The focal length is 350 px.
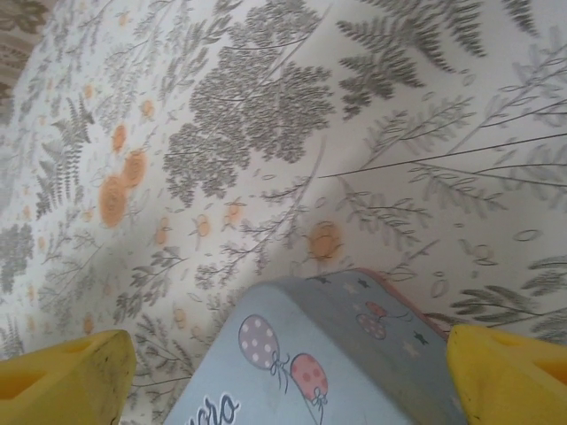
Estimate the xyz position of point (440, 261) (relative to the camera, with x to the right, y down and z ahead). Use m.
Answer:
(0.067, 0.021, 0.149)

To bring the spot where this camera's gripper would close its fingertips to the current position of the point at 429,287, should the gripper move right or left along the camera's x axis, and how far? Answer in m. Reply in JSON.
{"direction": "right", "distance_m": 0.062}

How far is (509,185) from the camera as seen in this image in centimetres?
13.6

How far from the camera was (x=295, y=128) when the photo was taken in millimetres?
196

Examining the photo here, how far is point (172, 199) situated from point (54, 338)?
23.6 centimetres

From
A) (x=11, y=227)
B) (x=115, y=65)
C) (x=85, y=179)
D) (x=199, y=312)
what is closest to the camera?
(x=199, y=312)

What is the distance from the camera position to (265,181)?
20.7cm

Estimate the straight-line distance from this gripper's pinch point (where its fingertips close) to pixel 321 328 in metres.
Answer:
0.011

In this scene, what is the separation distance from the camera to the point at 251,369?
10.9 cm

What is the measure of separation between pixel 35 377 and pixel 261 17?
21.4cm

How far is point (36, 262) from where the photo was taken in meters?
0.393

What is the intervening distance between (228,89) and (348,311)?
170mm

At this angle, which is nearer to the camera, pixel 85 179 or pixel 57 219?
pixel 85 179

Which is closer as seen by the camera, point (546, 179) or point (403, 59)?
point (546, 179)

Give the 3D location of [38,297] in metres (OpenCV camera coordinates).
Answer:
(-0.279, 0.096, 0.386)

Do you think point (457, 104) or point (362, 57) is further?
point (362, 57)

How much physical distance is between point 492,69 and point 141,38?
270 millimetres

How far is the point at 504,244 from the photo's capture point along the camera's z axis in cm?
13.6

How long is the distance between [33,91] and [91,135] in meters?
0.169

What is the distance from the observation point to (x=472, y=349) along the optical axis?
8.3 cm

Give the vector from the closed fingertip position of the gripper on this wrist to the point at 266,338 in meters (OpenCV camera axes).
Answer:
(-0.007, 0.004, 0.014)

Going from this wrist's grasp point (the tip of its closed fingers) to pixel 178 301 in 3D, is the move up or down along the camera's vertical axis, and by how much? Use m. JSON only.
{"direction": "down", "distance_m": 0.028}

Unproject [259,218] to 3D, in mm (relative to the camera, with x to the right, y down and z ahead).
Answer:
(-16, 4, 208)

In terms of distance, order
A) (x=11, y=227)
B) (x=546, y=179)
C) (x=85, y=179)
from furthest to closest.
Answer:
(x=11, y=227) > (x=85, y=179) > (x=546, y=179)

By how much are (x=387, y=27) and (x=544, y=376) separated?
15.9 cm

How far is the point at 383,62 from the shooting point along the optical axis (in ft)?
0.551

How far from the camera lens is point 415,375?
0.101 meters
